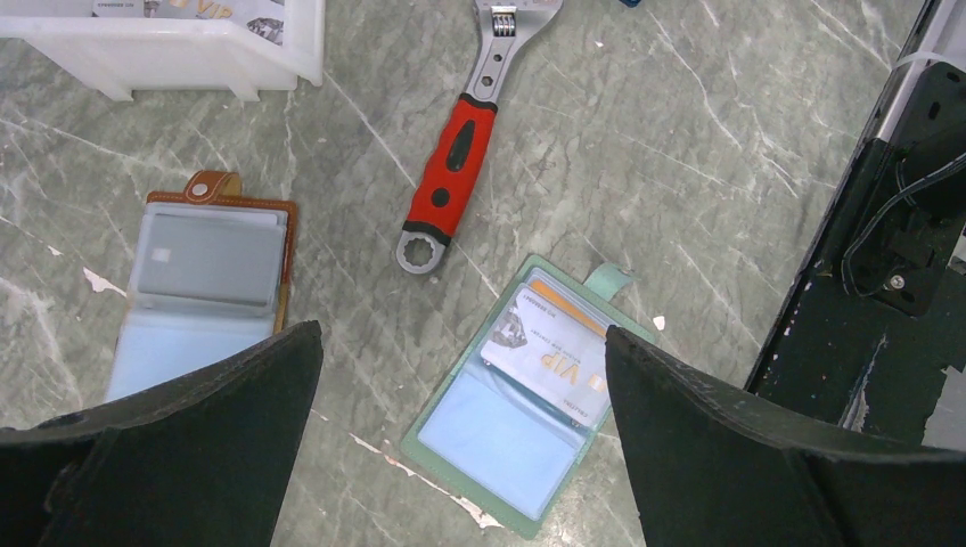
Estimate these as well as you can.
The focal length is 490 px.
Where does the red-handled adjustable wrench sit laterally compared with the fingertips? Tell me briefly.

My estimate is 0.5 inches to the left.

How far are the pincers' tips from the VIP credit card at (545, 341)? Tell me briefly.

The fingertips are 7.2 inches from the VIP credit card at (545, 341).

how far forward must the claw go to be level with the red-handled adjustable wrench
Tell me briefly.

That'd be 7.8 inches.

